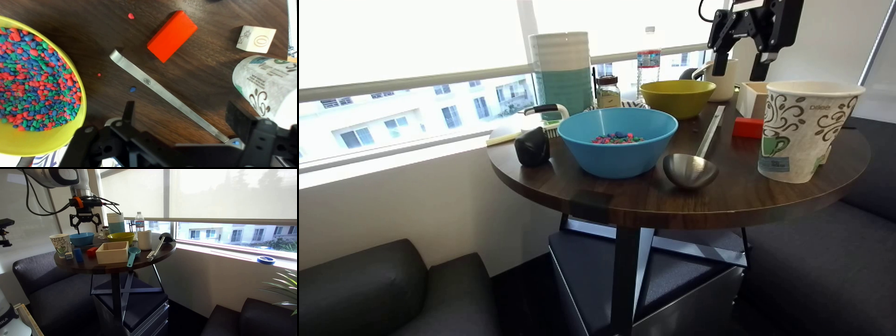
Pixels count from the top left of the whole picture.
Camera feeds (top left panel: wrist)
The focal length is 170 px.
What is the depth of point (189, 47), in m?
0.241
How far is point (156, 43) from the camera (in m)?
0.209
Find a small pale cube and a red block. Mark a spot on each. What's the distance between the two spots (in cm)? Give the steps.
Small pale cube: pixel (256, 39), depth ≈ 21.1 cm
Red block: pixel (172, 37), depth ≈ 20.7 cm
Gap across the image ≈ 10.5 cm
Depth gap = 21.1 − 20.7 = 0.4 cm
Distance = √(gap across the image² + depth gap²) = √(10.5² + 0.4²) = 10.5 cm
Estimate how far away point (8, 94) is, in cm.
24.0
